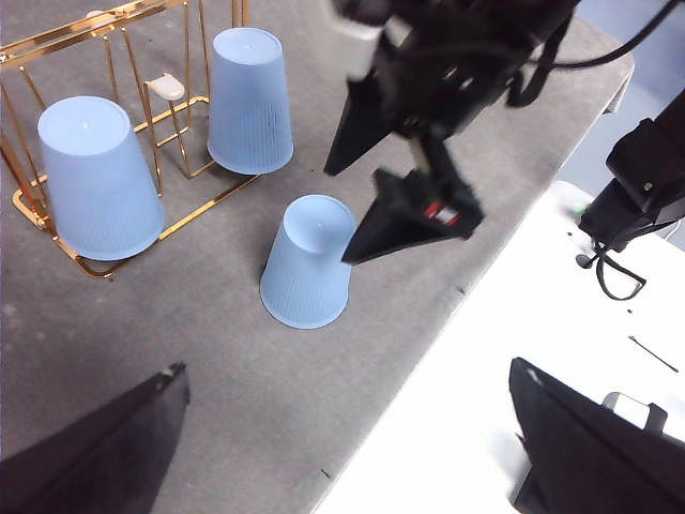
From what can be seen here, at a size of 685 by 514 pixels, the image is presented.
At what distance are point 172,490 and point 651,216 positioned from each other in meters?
0.502

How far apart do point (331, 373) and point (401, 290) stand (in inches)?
4.50

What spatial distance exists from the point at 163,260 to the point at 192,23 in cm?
37.3

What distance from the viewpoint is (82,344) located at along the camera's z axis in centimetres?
39.8

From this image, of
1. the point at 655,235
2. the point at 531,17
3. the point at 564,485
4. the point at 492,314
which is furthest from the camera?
the point at 655,235

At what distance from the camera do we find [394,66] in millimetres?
274

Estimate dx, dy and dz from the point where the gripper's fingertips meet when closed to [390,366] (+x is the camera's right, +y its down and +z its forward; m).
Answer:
(0.035, 0.070, 0.318)

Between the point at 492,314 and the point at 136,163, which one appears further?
the point at 492,314

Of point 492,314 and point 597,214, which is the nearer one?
point 492,314

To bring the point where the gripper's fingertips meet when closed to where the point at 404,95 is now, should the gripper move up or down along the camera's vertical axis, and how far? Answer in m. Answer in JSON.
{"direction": "up", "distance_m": 0.123}

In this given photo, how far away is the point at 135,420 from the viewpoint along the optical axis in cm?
9.7

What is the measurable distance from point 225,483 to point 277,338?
12.2cm

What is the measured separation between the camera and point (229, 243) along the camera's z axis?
477mm

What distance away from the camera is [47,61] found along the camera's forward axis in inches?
22.09

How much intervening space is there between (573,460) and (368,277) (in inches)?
15.60

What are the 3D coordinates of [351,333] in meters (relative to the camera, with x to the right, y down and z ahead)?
(0.001, 0.071, 0.451)

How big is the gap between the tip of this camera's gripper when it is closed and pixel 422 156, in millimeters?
194

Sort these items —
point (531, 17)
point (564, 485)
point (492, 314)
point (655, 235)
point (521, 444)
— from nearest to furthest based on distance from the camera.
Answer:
point (564, 485) < point (531, 17) < point (521, 444) < point (492, 314) < point (655, 235)

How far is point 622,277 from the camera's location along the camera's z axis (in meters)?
0.549

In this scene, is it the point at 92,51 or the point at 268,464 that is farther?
the point at 92,51

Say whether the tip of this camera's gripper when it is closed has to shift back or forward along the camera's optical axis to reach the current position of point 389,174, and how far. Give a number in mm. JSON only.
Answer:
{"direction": "forward", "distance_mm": 171}

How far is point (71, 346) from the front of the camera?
0.395 m

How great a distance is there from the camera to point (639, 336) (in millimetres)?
512

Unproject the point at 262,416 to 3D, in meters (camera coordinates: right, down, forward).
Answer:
(-0.072, 0.129, 0.396)

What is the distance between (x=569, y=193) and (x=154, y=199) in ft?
1.597

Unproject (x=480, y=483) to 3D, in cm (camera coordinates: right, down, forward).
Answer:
(10.6, 18.6, 40.2)

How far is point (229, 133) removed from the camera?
1.447ft
